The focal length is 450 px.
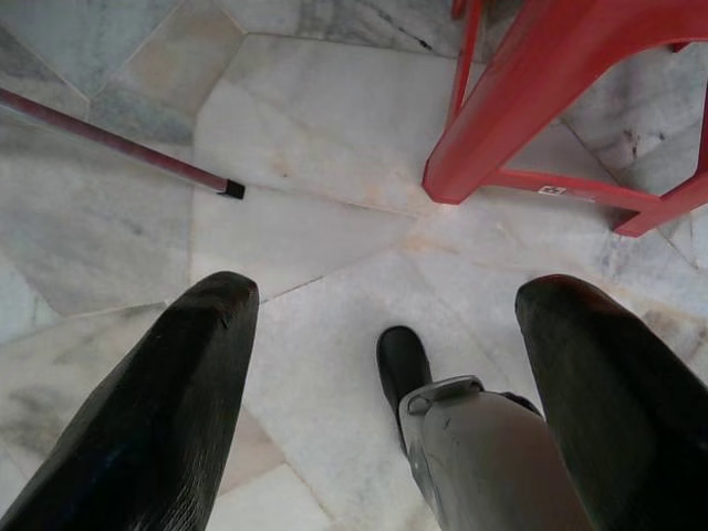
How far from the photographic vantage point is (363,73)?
27.12 inches

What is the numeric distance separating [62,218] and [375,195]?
0.470 m

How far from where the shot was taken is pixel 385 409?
25.45 inches

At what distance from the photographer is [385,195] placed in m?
0.672

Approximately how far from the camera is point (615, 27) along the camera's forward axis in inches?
11.07

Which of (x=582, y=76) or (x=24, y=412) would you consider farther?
(x=24, y=412)

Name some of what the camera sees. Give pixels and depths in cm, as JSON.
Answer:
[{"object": "marble floor", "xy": [310, 145], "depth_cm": 67.8}]

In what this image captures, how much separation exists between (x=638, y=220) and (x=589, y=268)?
3.77 inches

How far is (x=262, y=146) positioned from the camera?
2.225 ft

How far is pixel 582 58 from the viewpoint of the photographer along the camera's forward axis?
31.2 cm

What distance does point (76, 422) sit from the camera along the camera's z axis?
58mm

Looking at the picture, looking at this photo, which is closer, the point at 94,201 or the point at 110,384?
the point at 110,384

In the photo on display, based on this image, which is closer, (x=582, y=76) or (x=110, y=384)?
(x=110, y=384)

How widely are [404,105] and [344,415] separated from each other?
1.535 feet

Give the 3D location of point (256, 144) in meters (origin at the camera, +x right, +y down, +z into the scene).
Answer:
(-0.156, -0.183, 0.679)

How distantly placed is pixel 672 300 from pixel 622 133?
0.260 m

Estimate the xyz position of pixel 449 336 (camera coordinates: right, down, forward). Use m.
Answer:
(0.131, 0.104, 0.656)

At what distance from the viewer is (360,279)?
66.3 centimetres
